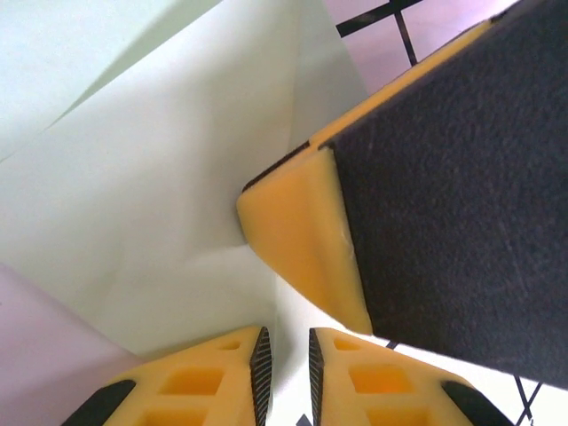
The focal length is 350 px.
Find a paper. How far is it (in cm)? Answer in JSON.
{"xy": [119, 222], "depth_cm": 7.5}
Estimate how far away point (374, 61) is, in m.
0.114
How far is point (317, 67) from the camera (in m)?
0.102
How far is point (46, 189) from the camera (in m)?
0.068
